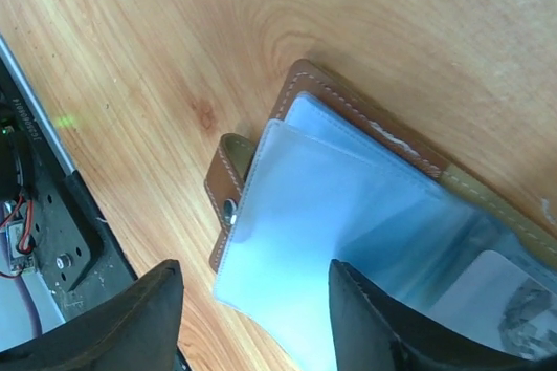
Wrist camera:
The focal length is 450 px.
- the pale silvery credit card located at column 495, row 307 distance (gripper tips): 0.077 meters
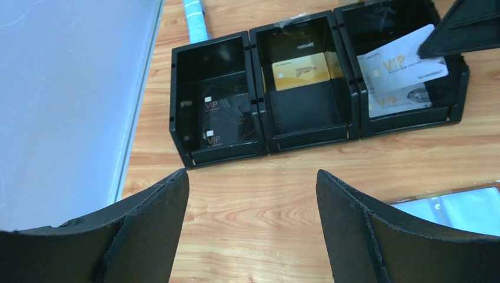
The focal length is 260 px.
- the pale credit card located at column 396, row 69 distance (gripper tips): 0.251 meters
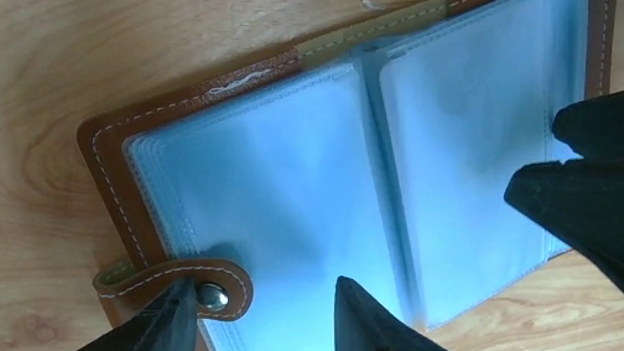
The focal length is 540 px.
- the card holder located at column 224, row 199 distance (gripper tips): 0.027 meters
